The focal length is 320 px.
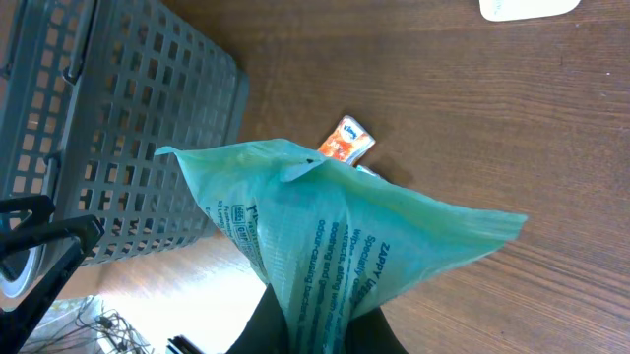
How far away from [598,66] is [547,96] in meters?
0.05

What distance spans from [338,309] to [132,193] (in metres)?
0.45

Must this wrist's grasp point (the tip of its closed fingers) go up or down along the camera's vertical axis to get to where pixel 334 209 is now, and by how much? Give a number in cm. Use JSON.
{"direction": "up", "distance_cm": 2.7}

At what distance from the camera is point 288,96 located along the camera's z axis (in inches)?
21.34

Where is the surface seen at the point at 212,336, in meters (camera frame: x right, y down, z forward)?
(-0.179, 0.288, 0.567)

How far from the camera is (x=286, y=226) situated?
0.08 m

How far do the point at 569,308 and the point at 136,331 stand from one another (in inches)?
30.64

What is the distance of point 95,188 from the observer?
0.39 m

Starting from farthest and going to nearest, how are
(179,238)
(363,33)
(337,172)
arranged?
(179,238) > (363,33) > (337,172)

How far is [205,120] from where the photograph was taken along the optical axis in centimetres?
52.4

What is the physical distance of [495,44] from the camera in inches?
14.69

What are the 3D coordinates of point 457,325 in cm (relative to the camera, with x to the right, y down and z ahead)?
(16.3, 16.8, 35.5)

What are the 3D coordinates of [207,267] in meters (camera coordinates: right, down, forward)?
(-0.197, 0.173, 0.597)

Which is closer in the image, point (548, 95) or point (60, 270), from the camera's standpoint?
point (60, 270)

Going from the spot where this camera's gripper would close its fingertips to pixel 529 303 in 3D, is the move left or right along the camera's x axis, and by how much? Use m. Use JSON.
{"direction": "right", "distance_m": 0.221}

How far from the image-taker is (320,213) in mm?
78

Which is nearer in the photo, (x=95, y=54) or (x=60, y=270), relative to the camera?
(x=60, y=270)

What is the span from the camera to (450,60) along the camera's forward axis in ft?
1.31

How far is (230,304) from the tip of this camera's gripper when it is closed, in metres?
0.51

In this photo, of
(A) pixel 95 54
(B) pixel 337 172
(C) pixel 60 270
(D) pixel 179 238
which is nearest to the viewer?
(B) pixel 337 172

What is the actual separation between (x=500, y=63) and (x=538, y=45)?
0.128ft

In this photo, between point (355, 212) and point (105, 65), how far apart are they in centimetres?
41.6

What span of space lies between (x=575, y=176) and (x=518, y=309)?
0.15m

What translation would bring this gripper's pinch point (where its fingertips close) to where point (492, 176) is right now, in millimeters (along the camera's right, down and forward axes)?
(203, -34, 262)

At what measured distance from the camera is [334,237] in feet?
0.25

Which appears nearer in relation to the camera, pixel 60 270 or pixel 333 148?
pixel 60 270

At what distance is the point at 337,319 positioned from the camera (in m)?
0.07
